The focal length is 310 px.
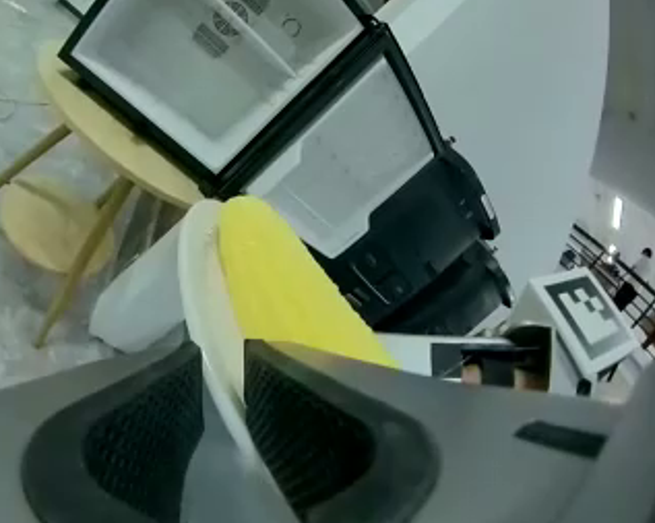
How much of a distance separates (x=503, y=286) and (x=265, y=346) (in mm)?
2090

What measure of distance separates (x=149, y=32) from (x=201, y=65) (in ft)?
0.502

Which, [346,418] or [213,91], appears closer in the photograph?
[346,418]

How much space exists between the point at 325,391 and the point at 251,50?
30.98 inches

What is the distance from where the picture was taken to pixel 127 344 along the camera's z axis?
0.950 m

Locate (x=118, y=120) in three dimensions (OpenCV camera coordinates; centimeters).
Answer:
(-39.3, -26.8, 46.7)

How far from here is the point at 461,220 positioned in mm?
1278

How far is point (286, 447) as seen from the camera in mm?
101

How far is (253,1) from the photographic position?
561 mm

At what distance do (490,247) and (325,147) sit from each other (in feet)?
4.786

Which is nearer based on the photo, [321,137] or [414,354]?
[414,354]

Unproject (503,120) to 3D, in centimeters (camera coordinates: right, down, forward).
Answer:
(57.7, -40.5, 93.2)

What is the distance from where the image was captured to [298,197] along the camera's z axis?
0.668 metres

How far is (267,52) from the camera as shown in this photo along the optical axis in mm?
536

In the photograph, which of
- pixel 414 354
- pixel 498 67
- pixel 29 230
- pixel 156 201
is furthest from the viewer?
pixel 156 201

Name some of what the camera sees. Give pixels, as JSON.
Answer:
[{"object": "plate", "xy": [201, 329]}]

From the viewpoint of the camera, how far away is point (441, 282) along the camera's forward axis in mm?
1801

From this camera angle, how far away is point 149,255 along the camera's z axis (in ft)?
3.065
